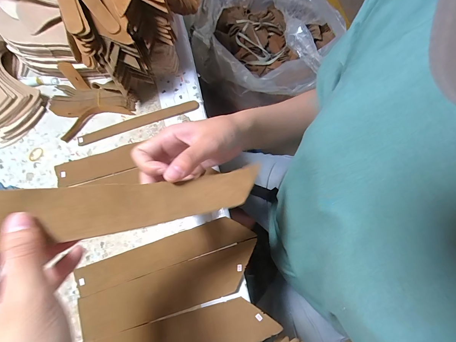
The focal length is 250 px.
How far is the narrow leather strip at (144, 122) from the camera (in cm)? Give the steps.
Edges: (77, 141), (198, 102)
True size: about 20.1 cm
Size in pixels = sqrt((198 - 77)^2 + (141 - 102)^2) = 127 px
Depth = focal length * true size / size in pixels = 250 * 20.1 / 127 = 39.6 cm
